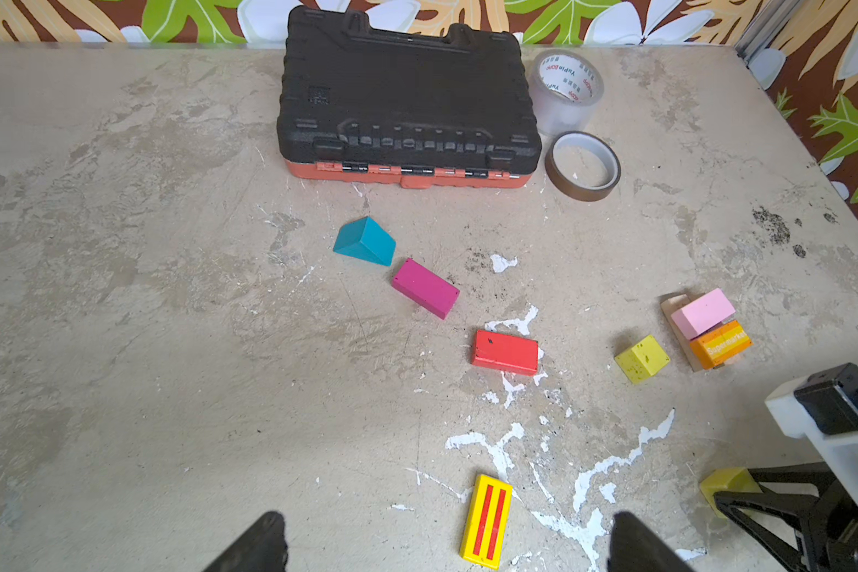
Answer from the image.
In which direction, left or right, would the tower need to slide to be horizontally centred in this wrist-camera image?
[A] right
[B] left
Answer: B
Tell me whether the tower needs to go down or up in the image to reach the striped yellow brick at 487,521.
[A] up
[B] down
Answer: B
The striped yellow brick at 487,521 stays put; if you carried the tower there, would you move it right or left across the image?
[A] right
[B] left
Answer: B
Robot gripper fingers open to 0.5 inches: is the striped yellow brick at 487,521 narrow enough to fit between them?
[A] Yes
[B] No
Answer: B
